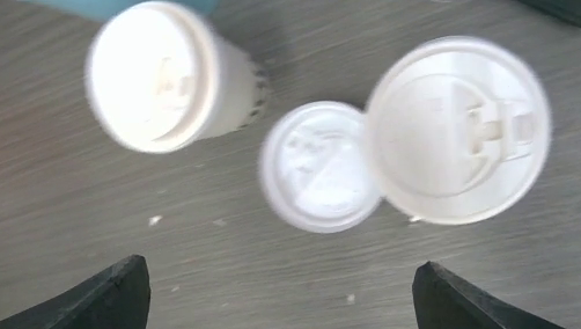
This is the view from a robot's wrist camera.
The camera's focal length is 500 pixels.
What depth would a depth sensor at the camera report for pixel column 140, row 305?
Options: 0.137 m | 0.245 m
0.137 m
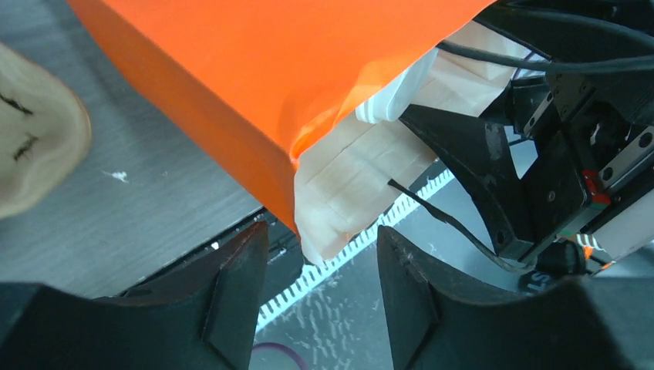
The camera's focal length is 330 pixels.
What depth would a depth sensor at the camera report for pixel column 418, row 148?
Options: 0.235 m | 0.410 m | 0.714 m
0.235 m
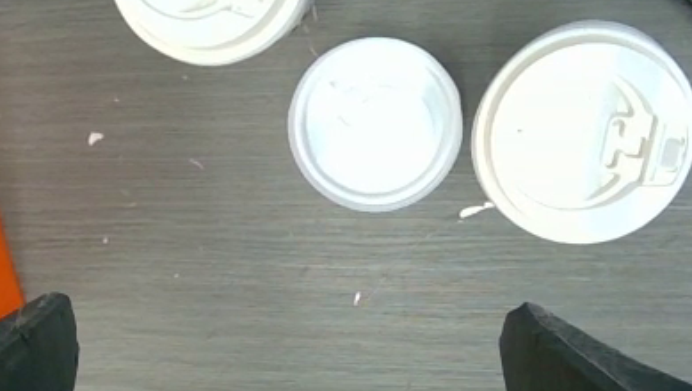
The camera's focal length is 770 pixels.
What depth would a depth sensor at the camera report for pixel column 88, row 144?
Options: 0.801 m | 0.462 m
0.462 m
